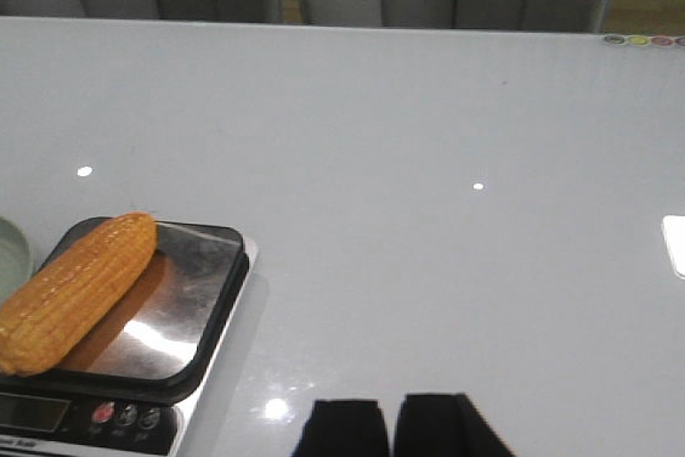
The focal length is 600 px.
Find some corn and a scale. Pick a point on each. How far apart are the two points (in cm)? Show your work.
Corn: pixel (56, 309), depth ~ 35.2 cm
Scale: pixel (109, 412), depth ~ 35.8 cm
Gap in the image plane ~ 6.8 cm
Depth gap = 35.8 - 35.2 = 0.6 cm
Straight-line distance = sqrt(gap in the image plane**2 + depth gap**2) = sqrt(6.8**2 + 0.6**2) = 6.8 cm
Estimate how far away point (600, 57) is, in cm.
71.0
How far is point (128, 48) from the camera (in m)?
0.763
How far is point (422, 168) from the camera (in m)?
0.566
